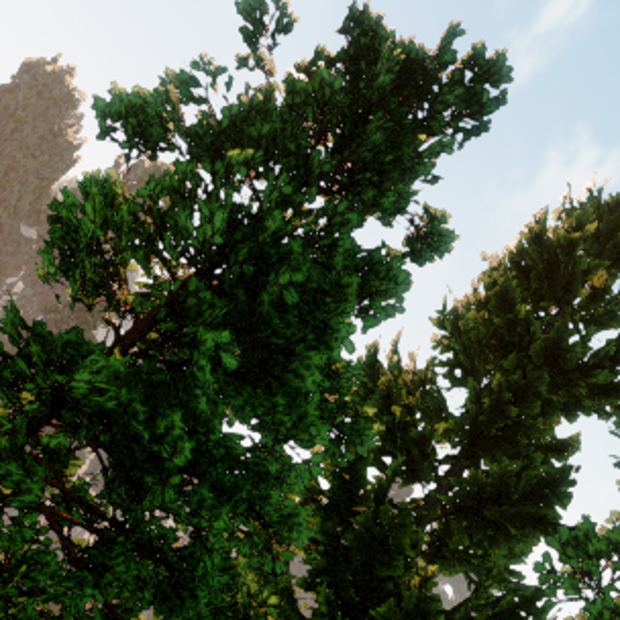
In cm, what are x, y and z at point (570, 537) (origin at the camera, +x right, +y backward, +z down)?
(557, -1342, 491)

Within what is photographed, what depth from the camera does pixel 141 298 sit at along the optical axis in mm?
11137

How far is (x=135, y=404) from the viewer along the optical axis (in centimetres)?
601

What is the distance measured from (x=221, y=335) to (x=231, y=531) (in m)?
2.25

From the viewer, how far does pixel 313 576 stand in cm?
1392

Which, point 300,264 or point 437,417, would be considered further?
point 437,417

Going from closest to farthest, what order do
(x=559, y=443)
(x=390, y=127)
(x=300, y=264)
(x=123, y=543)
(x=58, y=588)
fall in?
(x=58, y=588) → (x=123, y=543) → (x=300, y=264) → (x=390, y=127) → (x=559, y=443)

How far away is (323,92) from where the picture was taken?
909cm

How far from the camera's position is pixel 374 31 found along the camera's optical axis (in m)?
11.5

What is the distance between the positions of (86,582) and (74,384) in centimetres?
350

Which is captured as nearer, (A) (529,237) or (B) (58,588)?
(B) (58,588)

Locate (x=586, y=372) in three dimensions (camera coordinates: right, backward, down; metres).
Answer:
(7.03, -16.64, 1.69)

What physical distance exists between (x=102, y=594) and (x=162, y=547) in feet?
3.19

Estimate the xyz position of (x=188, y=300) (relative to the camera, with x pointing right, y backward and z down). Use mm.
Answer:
(-1456, -7915, -55)

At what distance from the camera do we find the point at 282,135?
959 cm

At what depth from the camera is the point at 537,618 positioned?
1363 centimetres

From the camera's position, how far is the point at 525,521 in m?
14.6

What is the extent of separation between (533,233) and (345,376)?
1174 centimetres

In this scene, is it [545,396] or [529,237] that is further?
[529,237]

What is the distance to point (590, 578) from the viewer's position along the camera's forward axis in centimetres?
1281

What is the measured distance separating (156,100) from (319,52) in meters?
3.98

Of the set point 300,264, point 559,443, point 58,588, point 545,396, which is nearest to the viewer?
point 58,588

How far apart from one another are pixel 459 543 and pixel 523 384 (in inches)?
185
